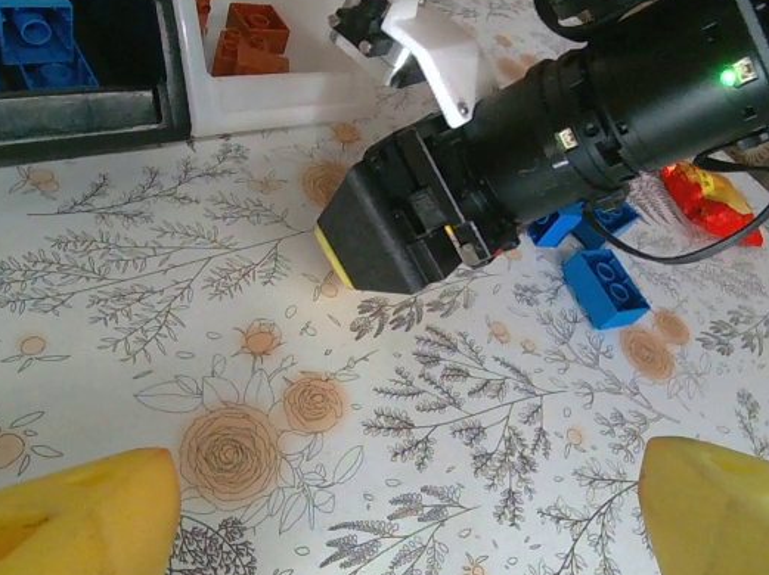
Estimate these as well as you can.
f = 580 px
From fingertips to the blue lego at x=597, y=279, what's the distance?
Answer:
It measures 28.3 centimeters.
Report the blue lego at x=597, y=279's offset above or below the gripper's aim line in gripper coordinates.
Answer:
In the end effector's frame, the vertical correction needed to align with the blue lego at x=597, y=279 is 9.0 centimeters down.
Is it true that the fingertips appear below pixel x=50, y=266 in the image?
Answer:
Yes.
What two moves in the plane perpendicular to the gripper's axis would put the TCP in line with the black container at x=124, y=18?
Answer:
Move the gripper 14.3 centimeters to the left and 5.7 centimeters up.
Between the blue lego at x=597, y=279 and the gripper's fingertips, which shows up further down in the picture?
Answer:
The gripper's fingertips are further down in the picture.
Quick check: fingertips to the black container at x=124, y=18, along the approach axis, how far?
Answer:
24.9 centimeters from the fingertips.
